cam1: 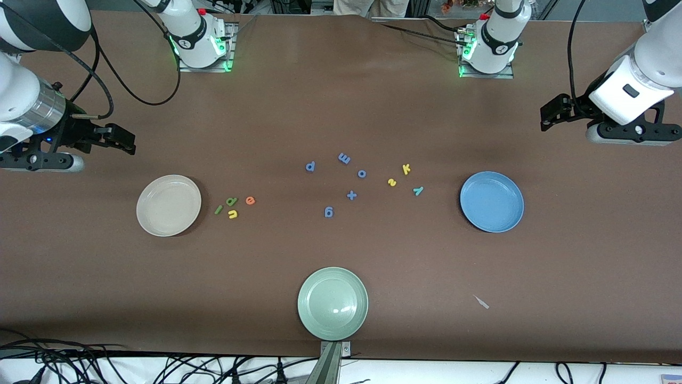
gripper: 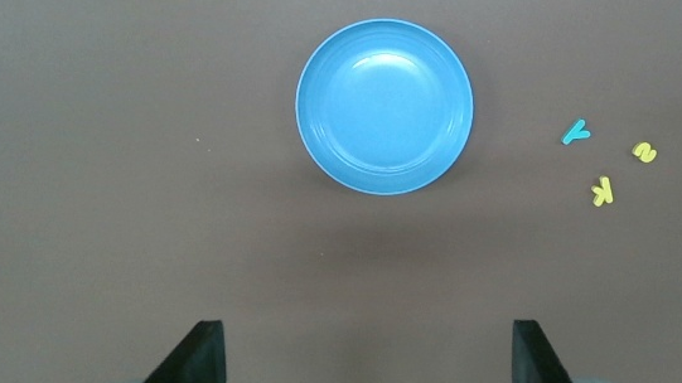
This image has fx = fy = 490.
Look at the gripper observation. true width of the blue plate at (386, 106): 19.8 cm
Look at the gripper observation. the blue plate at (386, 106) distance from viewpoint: 56.3 cm
